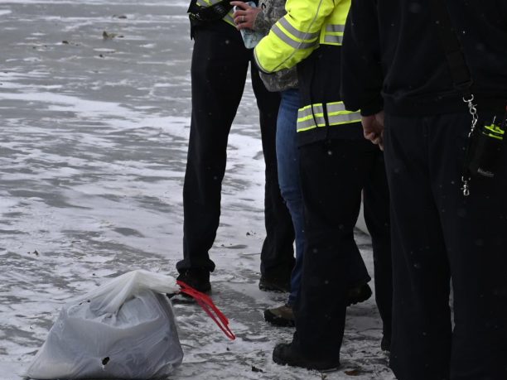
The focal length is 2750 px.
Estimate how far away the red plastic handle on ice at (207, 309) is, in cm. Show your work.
Opposite edges: (176, 280), (235, 336)
Actual span ≈ 26.9 cm
Apparent span = √((235 − 176)² + (336 − 280)²) = 81 px
Depth = focal length × actual span / apparent span = 2750 × 26.9 / 81 = 913.3 cm
